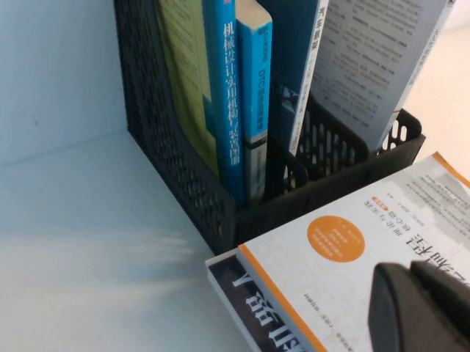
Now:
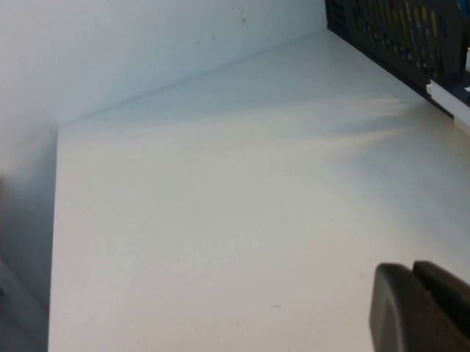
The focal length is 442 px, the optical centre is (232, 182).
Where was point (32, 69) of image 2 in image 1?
out of view
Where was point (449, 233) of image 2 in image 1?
out of view
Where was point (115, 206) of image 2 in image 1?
out of view
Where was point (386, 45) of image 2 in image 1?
[178, 183]
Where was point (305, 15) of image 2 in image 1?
[105, 119]
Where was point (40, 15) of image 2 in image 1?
out of view
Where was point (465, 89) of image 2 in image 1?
[233, 283]
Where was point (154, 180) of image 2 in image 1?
out of view
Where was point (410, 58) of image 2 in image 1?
[196, 206]
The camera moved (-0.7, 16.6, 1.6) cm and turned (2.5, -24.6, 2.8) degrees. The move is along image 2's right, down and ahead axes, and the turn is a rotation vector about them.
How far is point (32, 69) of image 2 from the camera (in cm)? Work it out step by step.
Match in image 1: out of view, so can't triangulate
Depth by eye ≈ 52.0 cm
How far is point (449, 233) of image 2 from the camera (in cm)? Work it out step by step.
Match in image 1: out of view, so can't triangulate
Depth by eye ≈ 31.2 cm
